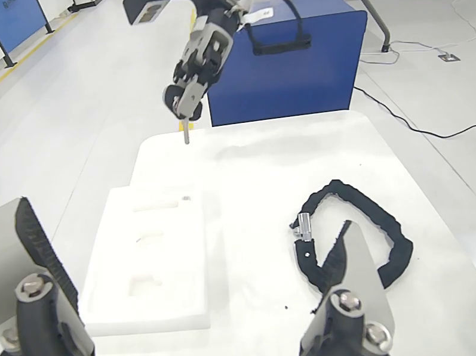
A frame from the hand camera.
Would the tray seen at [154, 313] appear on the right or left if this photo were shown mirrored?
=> right
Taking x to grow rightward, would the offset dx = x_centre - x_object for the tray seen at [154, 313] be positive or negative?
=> positive
